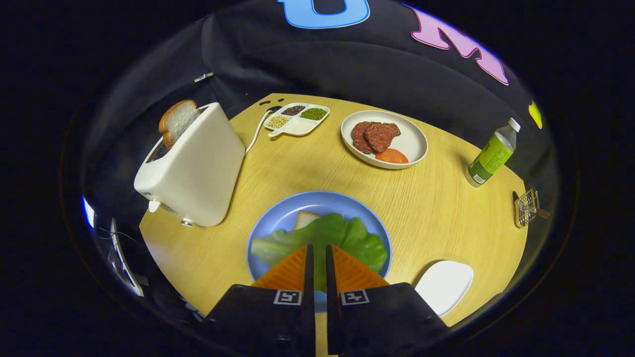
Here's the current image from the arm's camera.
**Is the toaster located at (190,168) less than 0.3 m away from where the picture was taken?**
yes

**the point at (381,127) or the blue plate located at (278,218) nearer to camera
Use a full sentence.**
Of the point at (381,127) and the blue plate located at (278,218), nearest the camera position is the blue plate located at (278,218).

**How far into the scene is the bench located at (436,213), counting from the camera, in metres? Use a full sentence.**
The range from the camera to the bench located at (436,213) is 0.244 m.

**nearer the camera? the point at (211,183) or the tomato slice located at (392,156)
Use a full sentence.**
Comparing how far the point at (211,183) and the tomato slice located at (392,156) are from the camera, the nearer is the point at (211,183).

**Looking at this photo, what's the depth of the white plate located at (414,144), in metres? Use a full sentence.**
The camera is separated from the white plate located at (414,144) by 0.338 m.

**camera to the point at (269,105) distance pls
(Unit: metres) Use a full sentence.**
Seen from the camera, the point at (269,105) lies at a depth of 0.512 m.

